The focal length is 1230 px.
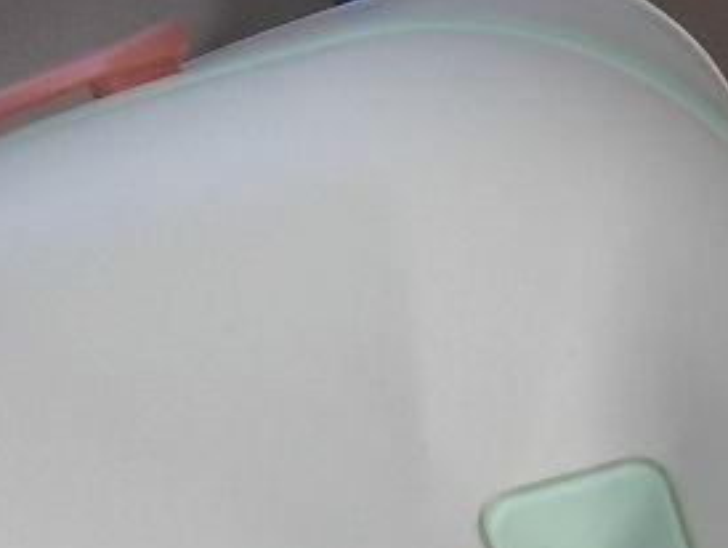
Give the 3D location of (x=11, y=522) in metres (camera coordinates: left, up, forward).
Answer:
(0.047, -0.034, 0.173)

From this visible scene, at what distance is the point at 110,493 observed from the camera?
0.552 feet

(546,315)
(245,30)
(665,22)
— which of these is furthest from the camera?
(245,30)

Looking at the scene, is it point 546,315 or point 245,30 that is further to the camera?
point 245,30

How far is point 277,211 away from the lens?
0.516 ft

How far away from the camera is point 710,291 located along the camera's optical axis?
0.504 ft

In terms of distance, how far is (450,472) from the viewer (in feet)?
0.520

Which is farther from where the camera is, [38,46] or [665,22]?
[38,46]

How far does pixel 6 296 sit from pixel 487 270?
63 millimetres

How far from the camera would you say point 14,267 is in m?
0.166

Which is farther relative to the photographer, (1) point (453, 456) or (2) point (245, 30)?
(2) point (245, 30)

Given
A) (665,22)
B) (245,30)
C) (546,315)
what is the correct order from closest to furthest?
1. (546,315)
2. (665,22)
3. (245,30)

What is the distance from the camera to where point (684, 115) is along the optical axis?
0.163 m

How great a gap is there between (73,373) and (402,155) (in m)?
0.051

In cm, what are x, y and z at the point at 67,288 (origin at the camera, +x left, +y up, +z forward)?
(3.8, -0.2, 16.4)

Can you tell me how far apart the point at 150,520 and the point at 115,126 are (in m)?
0.053

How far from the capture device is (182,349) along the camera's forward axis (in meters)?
0.161

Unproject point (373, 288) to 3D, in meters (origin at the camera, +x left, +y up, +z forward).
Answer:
(-0.001, -0.002, 0.155)

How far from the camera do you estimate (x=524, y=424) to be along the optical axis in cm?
15.5

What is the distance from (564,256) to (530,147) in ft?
0.048

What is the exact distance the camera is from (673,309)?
15.3 centimetres

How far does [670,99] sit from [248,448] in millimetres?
73

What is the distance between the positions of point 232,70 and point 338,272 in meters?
0.037
